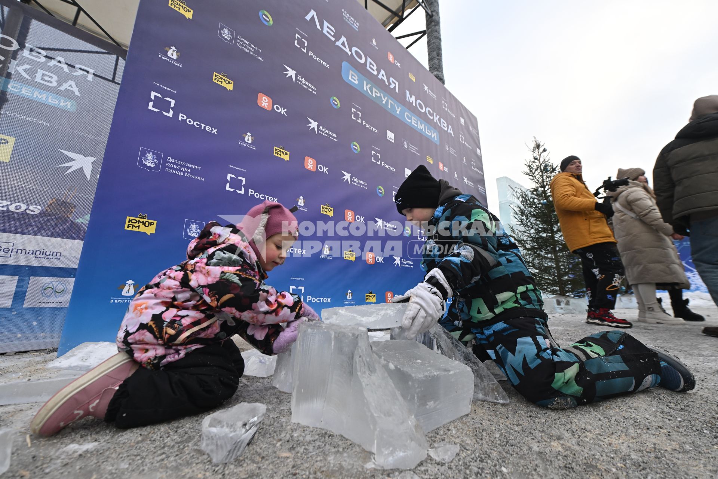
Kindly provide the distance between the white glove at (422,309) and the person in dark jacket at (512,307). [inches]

Around 11.6 inches, point to point.

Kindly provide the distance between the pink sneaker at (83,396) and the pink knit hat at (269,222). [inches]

Around 21.6 inches, point to point.

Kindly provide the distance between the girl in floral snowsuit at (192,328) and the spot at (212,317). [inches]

Around 1.9 inches, point to point.

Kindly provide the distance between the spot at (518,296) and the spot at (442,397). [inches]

Around 15.3 inches, point to point.

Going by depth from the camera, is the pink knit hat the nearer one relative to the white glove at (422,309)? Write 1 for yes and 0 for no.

0

